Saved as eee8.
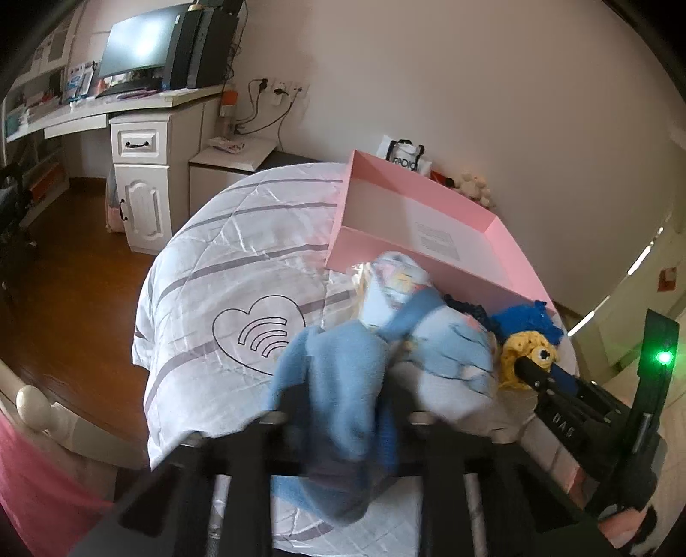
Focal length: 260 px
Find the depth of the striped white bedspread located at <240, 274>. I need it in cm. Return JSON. {"estimate_cm": 22.9}
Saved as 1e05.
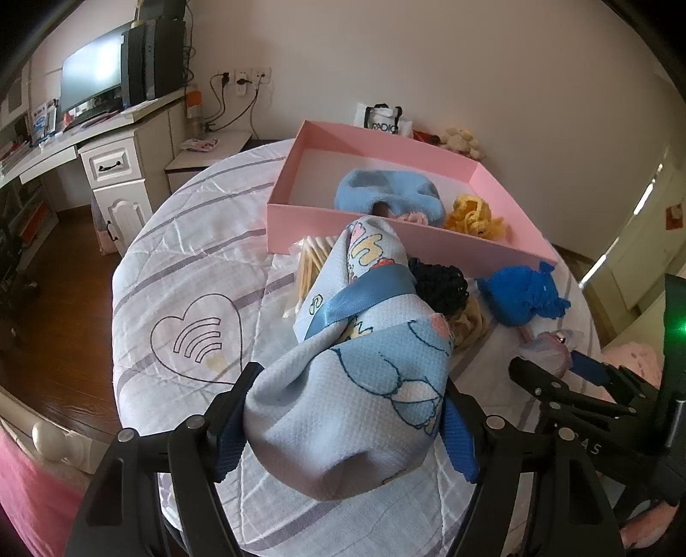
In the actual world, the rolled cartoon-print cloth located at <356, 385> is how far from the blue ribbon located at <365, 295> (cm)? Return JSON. {"estimate_cm": 4.0}
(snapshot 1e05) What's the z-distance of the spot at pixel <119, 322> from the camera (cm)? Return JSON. {"estimate_cm": 16.5}
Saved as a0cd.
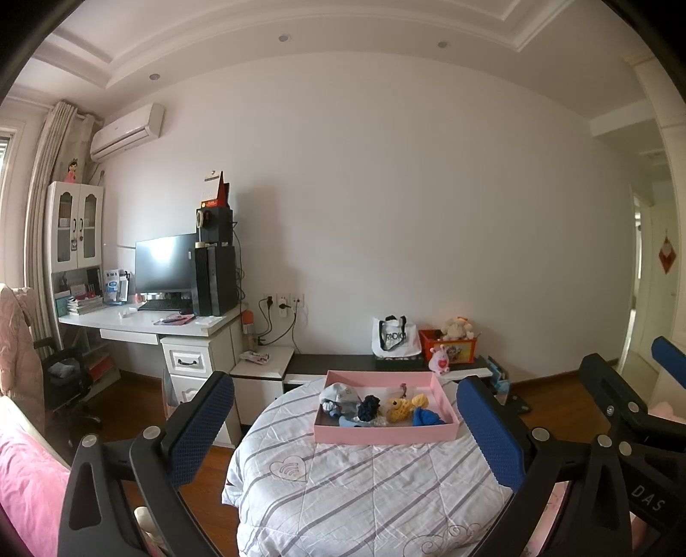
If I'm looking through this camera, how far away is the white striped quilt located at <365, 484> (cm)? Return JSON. {"estimate_cm": 40.8}
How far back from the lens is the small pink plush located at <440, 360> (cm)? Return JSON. {"estimate_cm": 149.8}
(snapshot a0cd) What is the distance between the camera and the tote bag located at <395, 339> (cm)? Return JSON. {"estimate_cm": 163.9}
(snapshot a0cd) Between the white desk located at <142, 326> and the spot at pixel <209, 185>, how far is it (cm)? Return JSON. {"estimate_cm": 94.1}
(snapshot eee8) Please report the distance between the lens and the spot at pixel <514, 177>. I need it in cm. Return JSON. {"estimate_cm": 142.7}
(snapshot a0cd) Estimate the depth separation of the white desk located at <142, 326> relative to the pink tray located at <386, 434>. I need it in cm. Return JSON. {"estimate_cm": 74.1}
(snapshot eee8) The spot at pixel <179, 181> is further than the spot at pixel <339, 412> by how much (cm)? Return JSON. {"estimate_cm": 87.9}
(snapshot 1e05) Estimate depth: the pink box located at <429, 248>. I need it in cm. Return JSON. {"estimate_cm": 23.0}
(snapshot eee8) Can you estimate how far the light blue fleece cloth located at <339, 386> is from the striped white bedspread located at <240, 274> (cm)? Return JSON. {"estimate_cm": 16.9}
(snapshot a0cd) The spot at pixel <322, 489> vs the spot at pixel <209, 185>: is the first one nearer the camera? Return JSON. {"estimate": true}
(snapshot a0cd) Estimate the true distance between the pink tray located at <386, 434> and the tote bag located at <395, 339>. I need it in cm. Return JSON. {"estimate_cm": 114.6}
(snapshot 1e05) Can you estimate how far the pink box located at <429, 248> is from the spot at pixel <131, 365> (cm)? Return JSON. {"estimate_cm": 26.3}
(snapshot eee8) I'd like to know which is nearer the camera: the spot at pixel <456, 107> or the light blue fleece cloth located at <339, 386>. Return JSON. {"estimate": "light blue fleece cloth located at <339, 386>"}
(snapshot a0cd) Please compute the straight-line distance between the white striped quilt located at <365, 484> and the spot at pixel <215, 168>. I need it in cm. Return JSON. {"estimate_cm": 196.9}
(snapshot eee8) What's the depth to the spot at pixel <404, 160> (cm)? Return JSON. {"estimate_cm": 127.5}
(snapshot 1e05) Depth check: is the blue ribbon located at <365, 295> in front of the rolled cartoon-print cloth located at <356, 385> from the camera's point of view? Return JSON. {"estimate": false}
